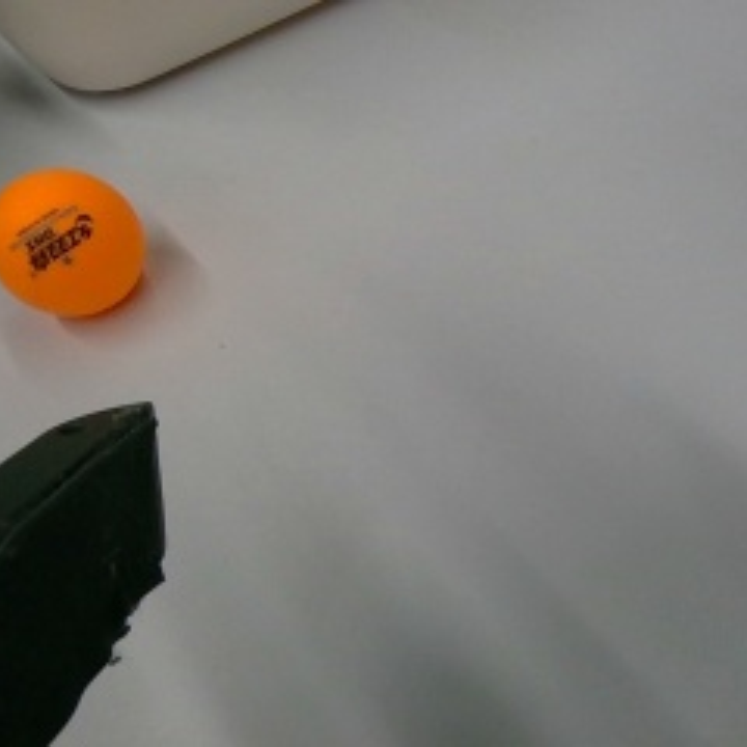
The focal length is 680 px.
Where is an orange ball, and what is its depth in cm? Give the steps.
Location: (63, 231)
Edges: (34, 302), (95, 180)
Span in the image = √((95 − 34)² + (302 − 180)²) = 136 px
Physical span ≈ 3.6 cm
Distance from the camera = focal length × physical span / span in the image = 680 × 3.6 / 136 = 18.0 cm
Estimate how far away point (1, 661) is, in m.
0.051
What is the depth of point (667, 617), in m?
0.138
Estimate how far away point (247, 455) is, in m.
0.168
